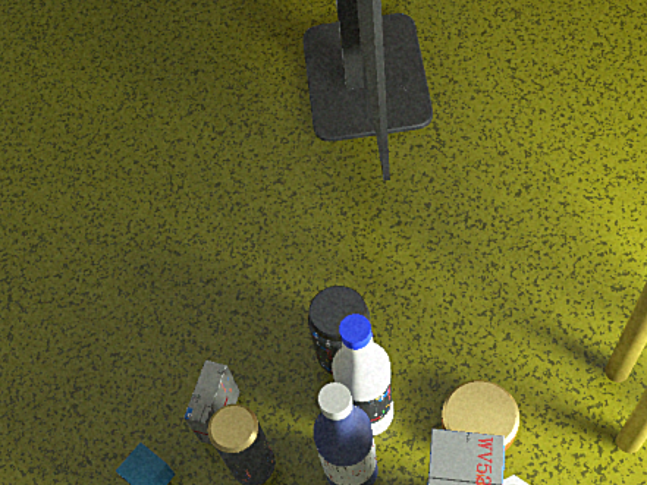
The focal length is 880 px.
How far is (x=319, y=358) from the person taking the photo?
1039mm

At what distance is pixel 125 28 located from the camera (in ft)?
4.578

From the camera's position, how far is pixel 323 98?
1269mm

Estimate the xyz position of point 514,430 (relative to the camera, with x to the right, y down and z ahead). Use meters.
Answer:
(0.211, 0.208, 0.970)

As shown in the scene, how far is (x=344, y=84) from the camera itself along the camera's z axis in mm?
1279

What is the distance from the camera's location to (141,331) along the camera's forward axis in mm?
1114

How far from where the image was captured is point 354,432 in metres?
0.845

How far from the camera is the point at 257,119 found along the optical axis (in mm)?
1274

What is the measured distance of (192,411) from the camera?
3.157 feet

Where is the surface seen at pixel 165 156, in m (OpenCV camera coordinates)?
(-0.228, -0.124, 1.256)

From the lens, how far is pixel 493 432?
969mm

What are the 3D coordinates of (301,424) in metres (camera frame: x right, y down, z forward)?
(-0.026, 0.215, 1.031)
